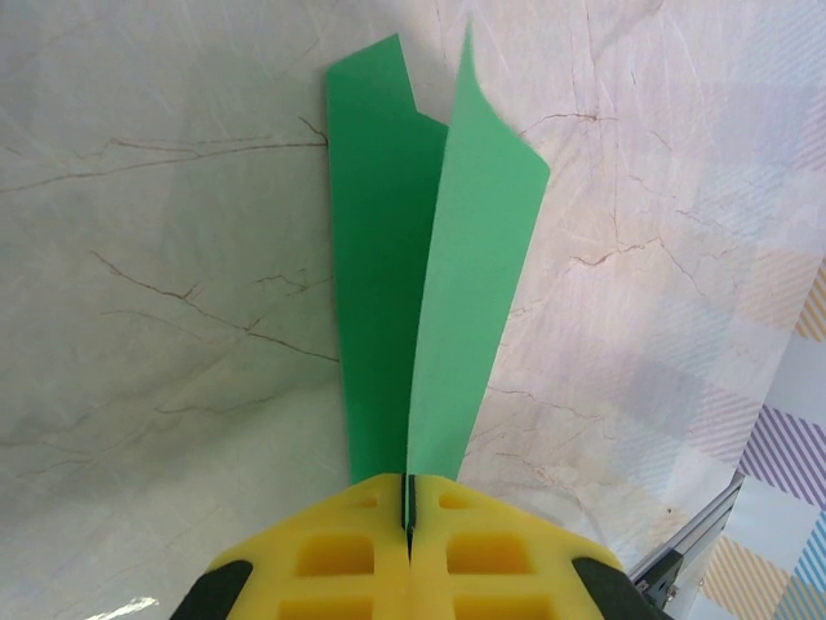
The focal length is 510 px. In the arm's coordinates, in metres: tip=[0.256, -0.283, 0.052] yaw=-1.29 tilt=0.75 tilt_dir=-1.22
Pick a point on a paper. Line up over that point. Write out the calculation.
Paper: pixel (417, 351)
Where the gripper would land: (303, 420)
Error right in the image ≈ 0.025 m
Error up in the image ≈ 0.012 m
Image right, in the arm's axes = (cos(yaw), sin(yaw)) = (cos(-1.29), sin(-1.29)) = (0.277, -0.961)
Image up, in the arm's axes = (-sin(yaw), cos(yaw)) = (0.961, 0.277)
Move = error right × image right + error up × image up = 0.025 × (0.277, -0.961) + 0.012 × (0.961, 0.277) = (0.018, -0.021) m
New position = tip + move = (0.256, -0.283) + (0.018, -0.021) = (0.274, -0.304) m
Length of the move = √(0.018² + (-0.021)²) = 0.028 m
Lined up to begin with (within 0.02 m)? 0.028 ≥ 0.02, so no
